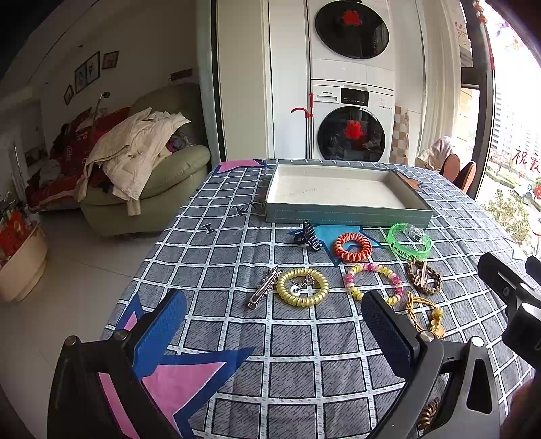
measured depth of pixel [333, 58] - 0.96 meters
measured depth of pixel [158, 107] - 1.17 meters
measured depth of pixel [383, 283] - 0.22 meters
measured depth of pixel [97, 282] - 0.91 meters
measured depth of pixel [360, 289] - 0.21 meters
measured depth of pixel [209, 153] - 1.19 meters
